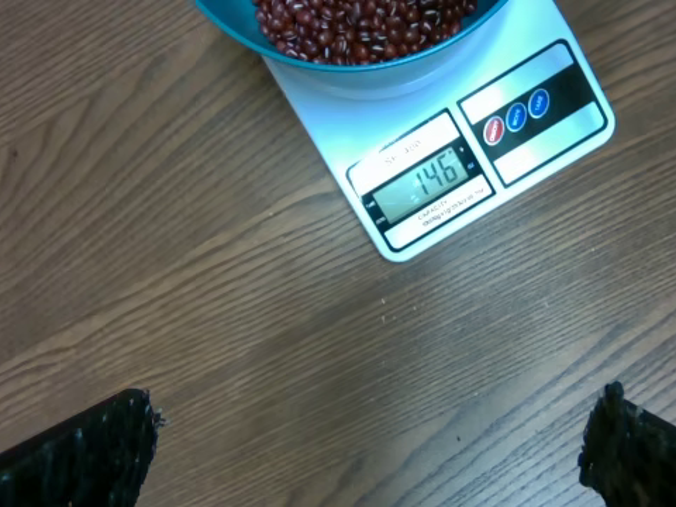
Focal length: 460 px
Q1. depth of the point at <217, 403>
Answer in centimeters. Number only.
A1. 29.8

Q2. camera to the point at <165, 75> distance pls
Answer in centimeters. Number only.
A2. 29.6

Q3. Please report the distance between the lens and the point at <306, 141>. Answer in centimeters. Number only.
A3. 28.4

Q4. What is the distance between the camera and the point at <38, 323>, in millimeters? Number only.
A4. 314

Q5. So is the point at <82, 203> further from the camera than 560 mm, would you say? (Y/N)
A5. N

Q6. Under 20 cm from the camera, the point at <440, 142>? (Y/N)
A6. N

